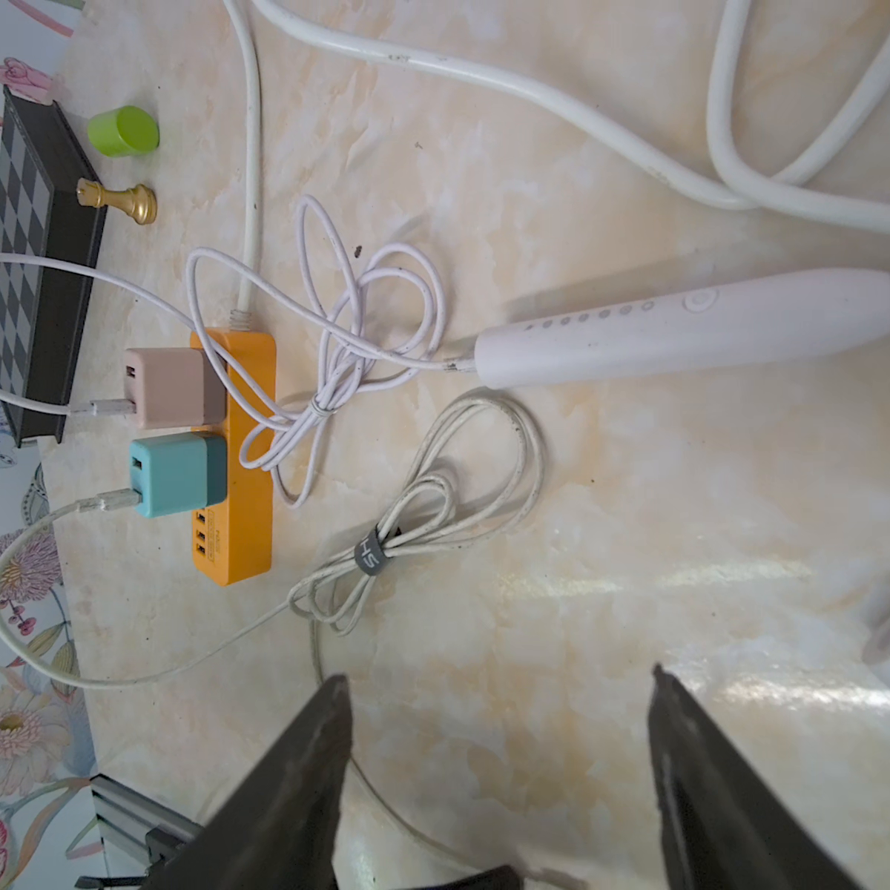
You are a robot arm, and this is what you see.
Operator: Give the distance from the end effector fingertips to the orange power strip at pixel [231, 529]. (in cm) Roughly is fine. Number only.
Robot: 28
Operator: Determine the displacement, expressed in the gripper frame, that brings the fingertips to the white electric toothbrush at pixel [810, 313]. (in cm) Roughly is fine.
Robot: 9 right; 5 up; 8 forward
Operator: Left or right: which way must the jaws travel to line up with the teal charger at pixel [177, 465]?
Robot: left
